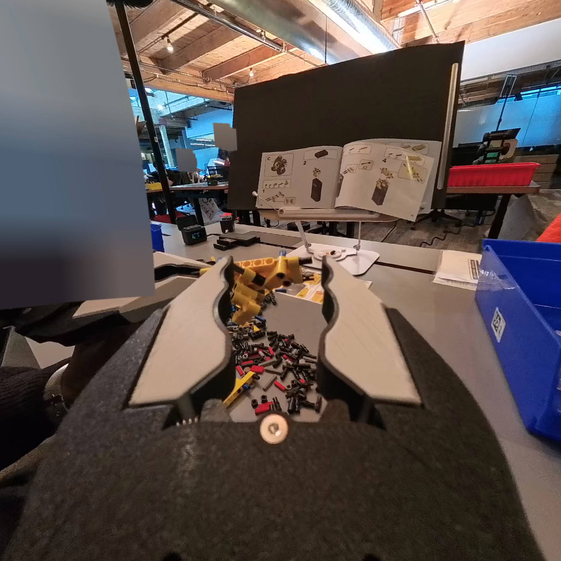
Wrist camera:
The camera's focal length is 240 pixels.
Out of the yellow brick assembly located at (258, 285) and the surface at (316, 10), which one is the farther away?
The surface at (316, 10)
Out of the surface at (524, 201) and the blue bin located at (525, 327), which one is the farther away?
The surface at (524, 201)
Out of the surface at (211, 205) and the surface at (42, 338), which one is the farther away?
The surface at (211, 205)
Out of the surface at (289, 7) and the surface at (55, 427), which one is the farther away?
The surface at (289, 7)
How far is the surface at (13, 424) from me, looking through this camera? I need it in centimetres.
22.7 cm
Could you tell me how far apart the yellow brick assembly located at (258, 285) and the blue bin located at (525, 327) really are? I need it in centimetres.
26.6 cm
